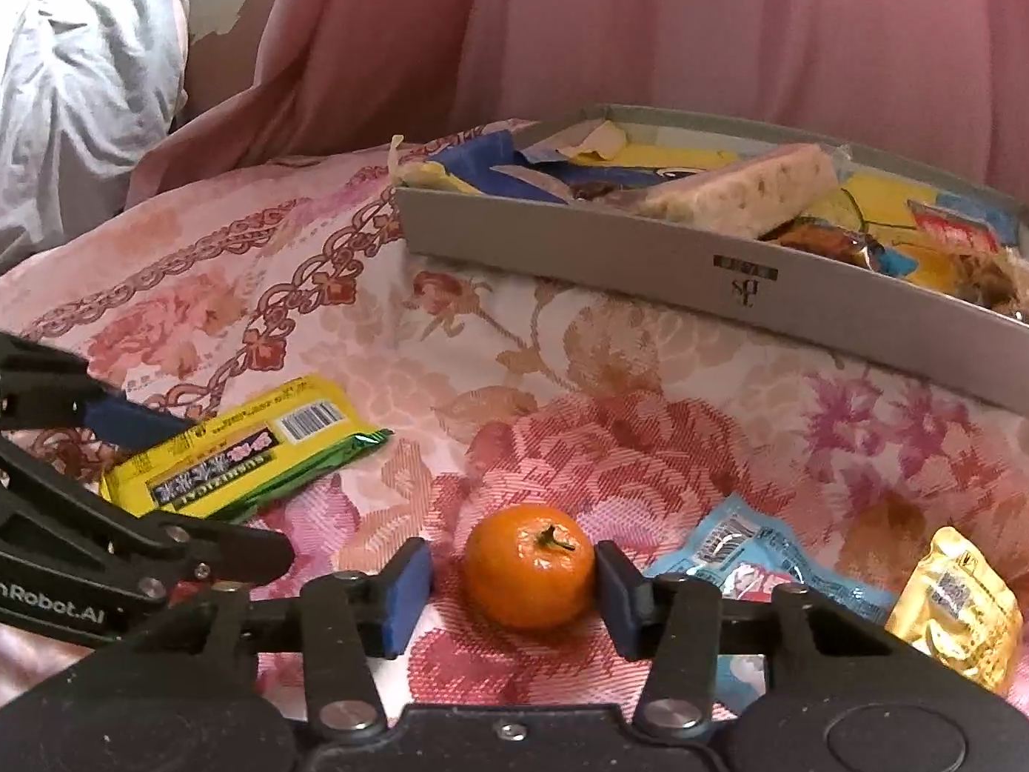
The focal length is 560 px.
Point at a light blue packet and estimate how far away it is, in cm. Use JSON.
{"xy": [745, 551], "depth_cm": 15.8}
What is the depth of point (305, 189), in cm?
46.2
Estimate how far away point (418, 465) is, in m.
0.201
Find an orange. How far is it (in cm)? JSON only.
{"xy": [527, 558], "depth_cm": 14.0}
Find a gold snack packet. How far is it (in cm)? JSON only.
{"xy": [955, 611], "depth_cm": 11.7}
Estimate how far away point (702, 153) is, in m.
0.367
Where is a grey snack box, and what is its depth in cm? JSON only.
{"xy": [819, 300], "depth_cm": 16.9}
